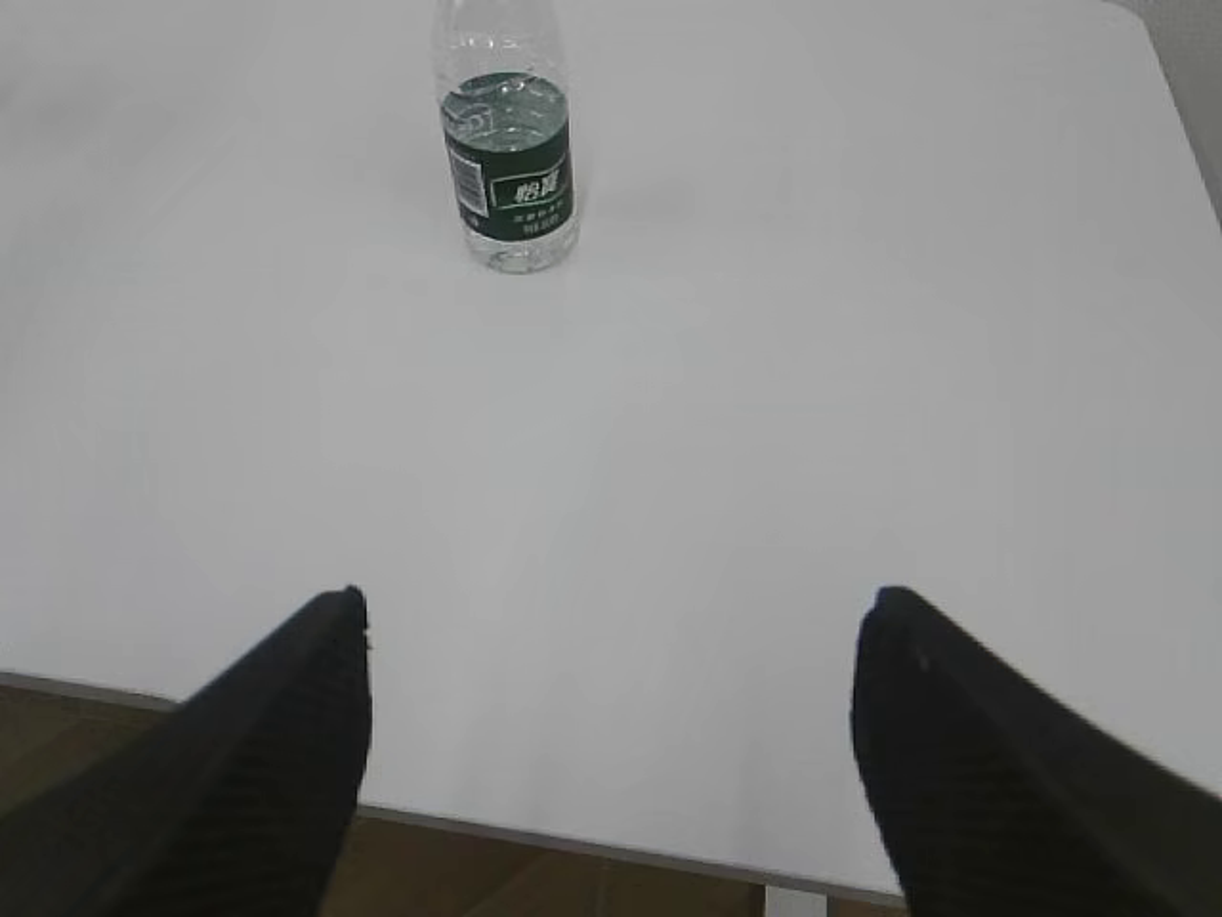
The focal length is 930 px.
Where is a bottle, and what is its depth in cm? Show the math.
Location: (510, 144)
Opposite edges: (443, 139), (569, 129)
Span in pixels = sqrt((569 - 443)**2 + (139 - 129)**2) = 126 px
Actual span ~ 5.8 cm
Depth = focal length * actual span / span in pixels = 930 * 5.8 / 126 = 42.8 cm
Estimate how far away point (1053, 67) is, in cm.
60.1
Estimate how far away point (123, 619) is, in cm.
36.2
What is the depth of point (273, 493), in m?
0.398
